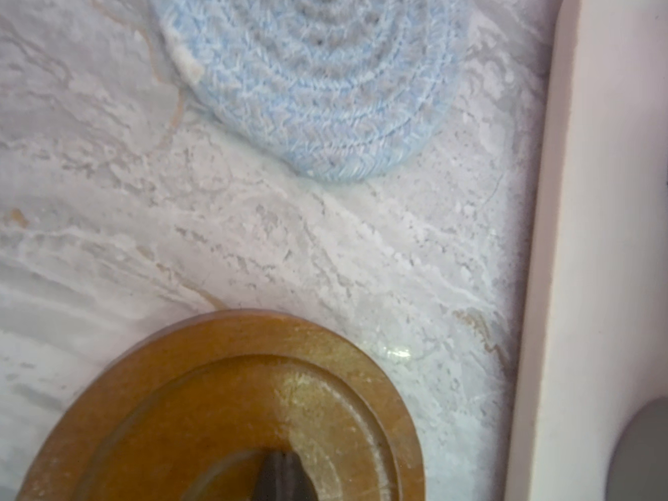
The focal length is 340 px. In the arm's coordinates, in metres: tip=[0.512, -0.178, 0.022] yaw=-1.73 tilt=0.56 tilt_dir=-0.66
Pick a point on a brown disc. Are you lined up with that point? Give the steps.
Brown disc: at (241, 384)
Spot straight below the gripper: (273, 458)
Gap right in the picture ≈ -0.011 m
Gap up in the picture ≈ 0.025 m
Picture right, in the arm's axes = (cos(yaw), sin(yaw)) = (cos(-1.73), sin(-1.73)) = (-0.159, -0.987)
Picture up, in the arm's axes = (-sin(yaw), cos(yaw)) = (0.987, -0.159)
Move = gap right × picture right + gap up × picture up = -0.011 × (-0.159, -0.987) + 0.025 × (0.987, -0.159) = (0.026, 0.007) m
Target = tip + move = (0.512, -0.178) + (0.026, 0.007) = (0.538, -0.171) m
Length of the move = √(0.026² + 0.007²) = 0.027 m
Lined up (within 0.02 m)? 0.027 ≥ 0.02, so no
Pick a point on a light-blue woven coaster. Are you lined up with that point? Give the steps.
Light-blue woven coaster: at (322, 65)
Spot straight below the gripper: (273, 458)
Gap right in the picture ≈ 0.014 m
Gap up in the picture ≈ 0.109 m
Picture right, in the arm's axes = (cos(yaw), sin(yaw)) = (cos(-1.73), sin(-1.73)) = (-0.159, -0.987)
Picture up, in the arm's axes = (-sin(yaw), cos(yaw)) = (0.987, -0.159)
Move = gap right × picture right + gap up × picture up = 0.014 × (-0.159, -0.987) + 0.109 × (0.987, -0.159) = (0.105, -0.031) m
Target = tip + move = (0.512, -0.178) + (0.105, -0.031) = (0.617, -0.209) m
Length of the move = √(0.105² + (-0.031)²) = 0.109 m
Lined up (within 0.02 m)? 0.109 ≥ 0.02, so no
